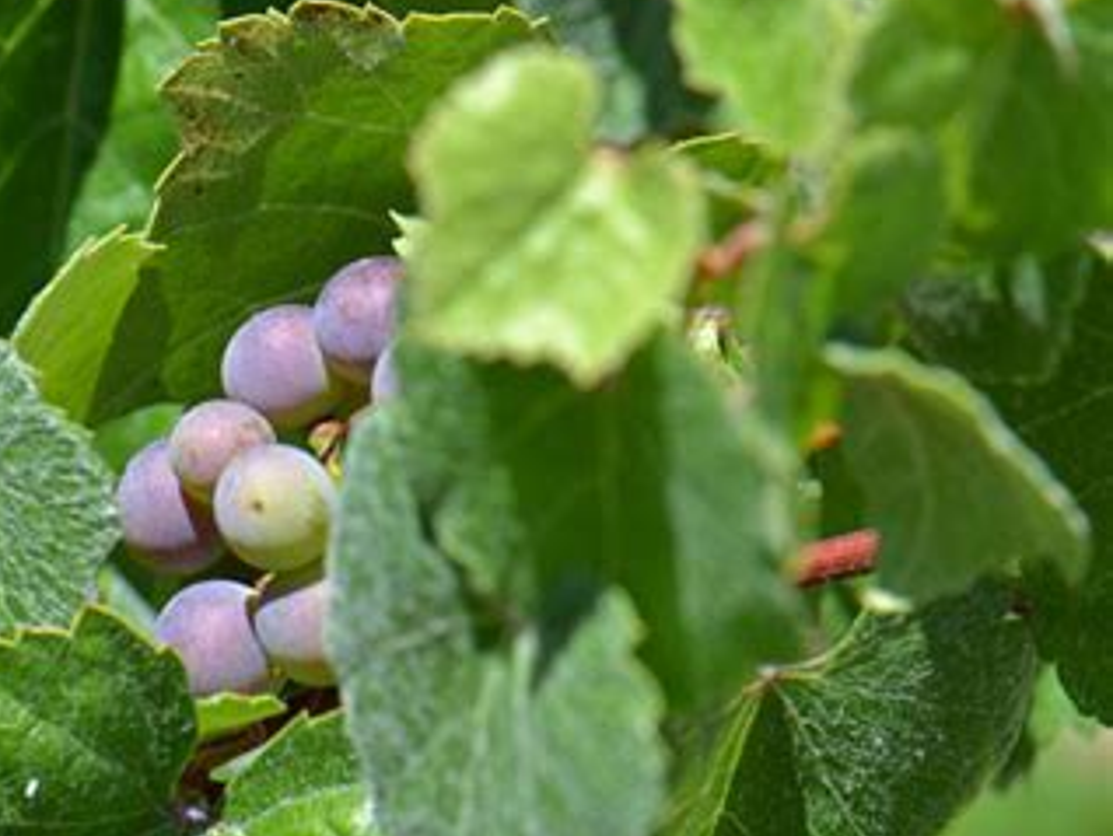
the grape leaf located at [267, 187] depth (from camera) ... 55.4 cm
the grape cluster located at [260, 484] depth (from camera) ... 52.4 cm
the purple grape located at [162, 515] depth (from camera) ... 55.1 cm
